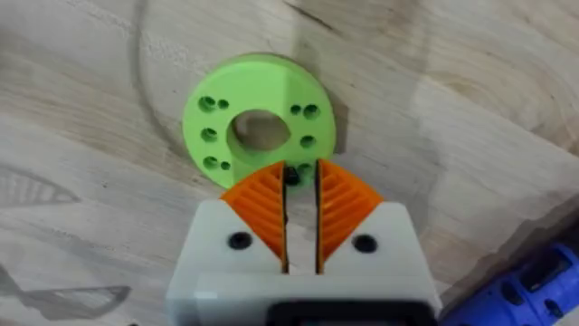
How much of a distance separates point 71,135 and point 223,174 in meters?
0.10

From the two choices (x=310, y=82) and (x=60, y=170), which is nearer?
(x=310, y=82)

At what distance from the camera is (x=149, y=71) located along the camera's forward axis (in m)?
0.19

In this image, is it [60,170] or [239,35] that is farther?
[60,170]

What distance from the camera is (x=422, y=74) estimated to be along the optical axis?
0.19 m

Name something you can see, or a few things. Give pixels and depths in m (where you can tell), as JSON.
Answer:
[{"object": "small dark screw", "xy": [291, 177]}, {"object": "lime-green disc", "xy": [258, 122], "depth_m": 0.206}]

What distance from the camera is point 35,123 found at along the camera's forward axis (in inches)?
8.35

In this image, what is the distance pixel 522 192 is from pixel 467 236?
5.1cm

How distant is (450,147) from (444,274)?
0.408 feet

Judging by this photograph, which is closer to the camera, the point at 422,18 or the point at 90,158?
the point at 422,18

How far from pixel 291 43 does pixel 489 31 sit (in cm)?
10.7

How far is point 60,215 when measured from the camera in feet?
0.83

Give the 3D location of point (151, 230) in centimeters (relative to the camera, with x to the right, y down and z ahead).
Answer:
(-11.1, 5.7, 25.9)

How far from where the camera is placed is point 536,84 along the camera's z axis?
0.19 metres

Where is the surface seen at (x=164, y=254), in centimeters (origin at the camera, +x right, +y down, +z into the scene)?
(-10.6, 8.0, 27.3)

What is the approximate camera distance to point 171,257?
274 millimetres

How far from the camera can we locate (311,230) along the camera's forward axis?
0.25 meters

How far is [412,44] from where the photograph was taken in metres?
0.18
